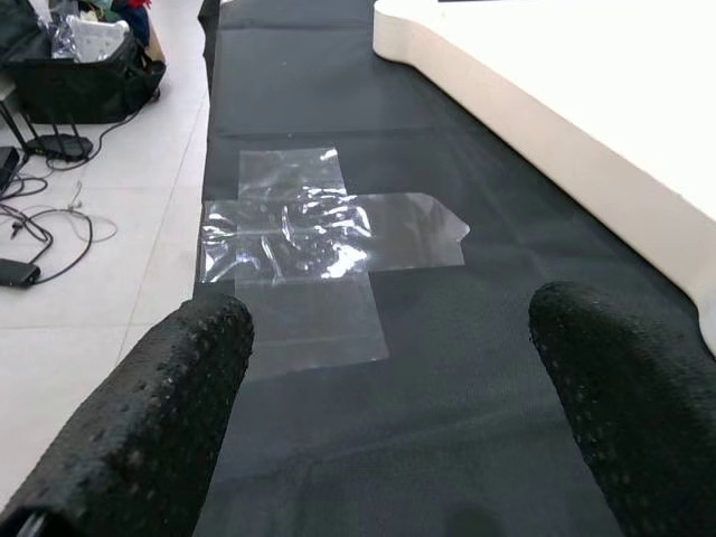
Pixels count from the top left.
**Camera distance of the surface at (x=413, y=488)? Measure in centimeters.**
13.4 cm

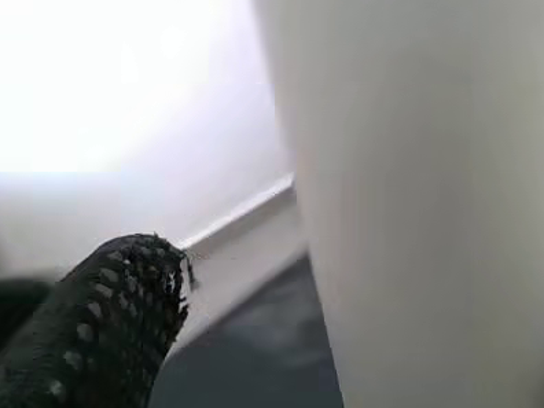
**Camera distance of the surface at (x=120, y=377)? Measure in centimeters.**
7.0 cm

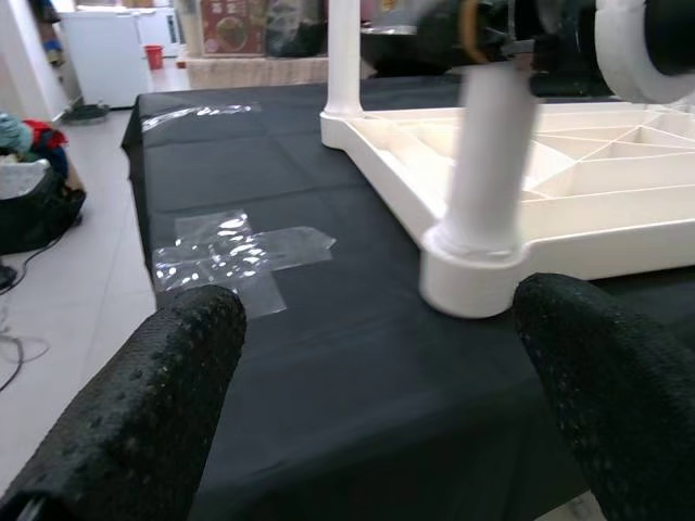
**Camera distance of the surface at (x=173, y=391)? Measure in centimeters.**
6.6 cm

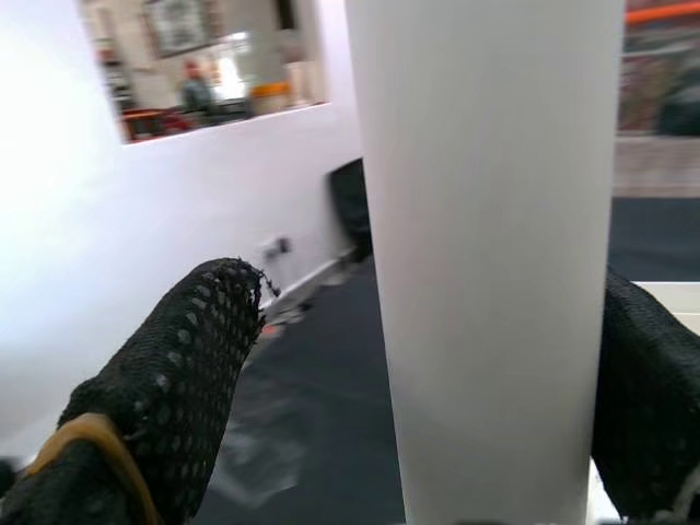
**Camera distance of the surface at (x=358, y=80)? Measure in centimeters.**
6.0 cm

